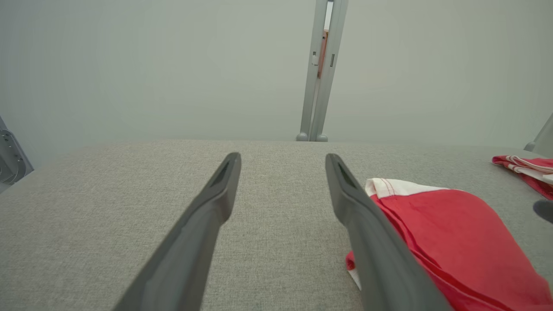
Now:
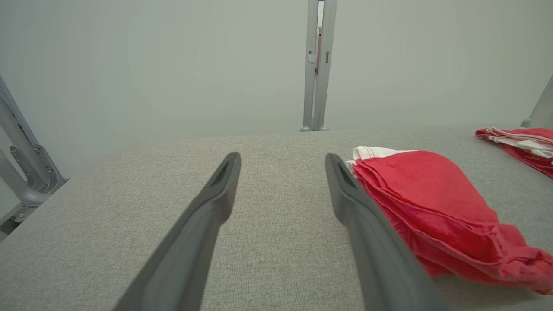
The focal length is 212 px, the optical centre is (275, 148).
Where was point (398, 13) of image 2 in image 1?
[413, 19]
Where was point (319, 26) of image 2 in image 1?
[325, 28]
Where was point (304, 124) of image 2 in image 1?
[301, 130]
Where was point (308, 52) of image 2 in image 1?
[312, 52]
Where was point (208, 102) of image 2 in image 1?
[197, 98]
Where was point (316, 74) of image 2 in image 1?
[318, 78]
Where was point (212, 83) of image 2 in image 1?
[203, 77]
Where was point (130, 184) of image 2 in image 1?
[81, 195]
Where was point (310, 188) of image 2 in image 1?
[306, 221]
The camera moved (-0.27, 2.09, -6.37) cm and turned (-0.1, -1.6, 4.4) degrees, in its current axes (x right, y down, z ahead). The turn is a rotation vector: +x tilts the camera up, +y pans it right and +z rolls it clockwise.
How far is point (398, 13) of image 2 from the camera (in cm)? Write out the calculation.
Same point in image 1: (413, 19)
Lens distortion: small
Corrected for the turn = (413, 19) rotated by (0.1, 1.6, -4.4) degrees = (411, 5)
Parallax in x = 411 − 398 = 13 px
Pixels from centre = 411 − 275 = 136 px
Depth = (focal length × move right − pixels from centre × move ahead) / parallax = (212 × (-0.27) − 136 × (-6.37)) / 13 = (-57.24 − (-866.32)) / 13 = 809.08 / 13 = 62.2 cm
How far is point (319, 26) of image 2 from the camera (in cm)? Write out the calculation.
Same point in image 1: (325, 28)
Lens distortion: small
Corrected for the turn = (325, 28) rotated by (0.1, 1.6, -4.4) degrees = (322, 23)
Parallax in x = 322 − 319 = 3 px, too small to triangulate
Depth by eye ≈ 63.1 cm
